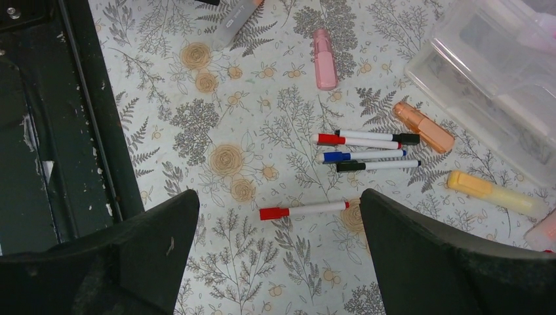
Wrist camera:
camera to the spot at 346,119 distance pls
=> 36.3 centimeters
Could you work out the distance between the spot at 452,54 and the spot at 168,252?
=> 33.7 centimeters
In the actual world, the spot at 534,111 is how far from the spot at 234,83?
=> 33.1 centimeters
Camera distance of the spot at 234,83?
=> 36.6 centimeters
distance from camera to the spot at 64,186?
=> 32.9 centimeters
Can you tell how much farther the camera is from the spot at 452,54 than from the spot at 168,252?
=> 19.5 centimeters
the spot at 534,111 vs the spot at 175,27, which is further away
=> the spot at 175,27
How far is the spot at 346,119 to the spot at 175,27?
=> 26.0 centimeters
